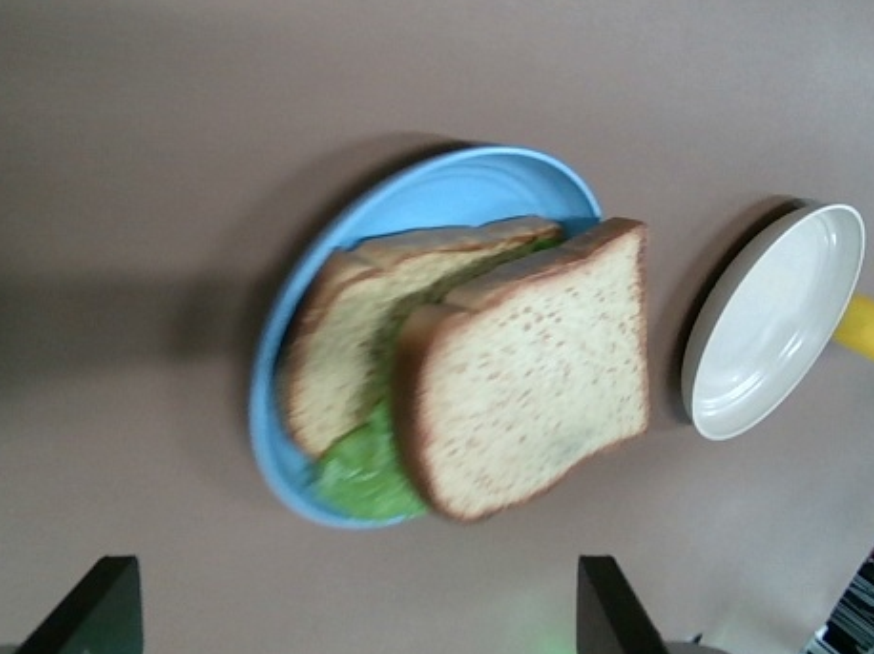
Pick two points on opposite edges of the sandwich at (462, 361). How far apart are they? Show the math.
Physical size ~ 12.7 cm
Edge pixels: (461, 228), (465, 520)
Apparent size = sqrt((465 - 461)**2 + (520 - 228)**2) = 292 px
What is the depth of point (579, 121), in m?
0.36
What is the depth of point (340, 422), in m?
0.32
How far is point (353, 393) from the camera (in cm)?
31.7
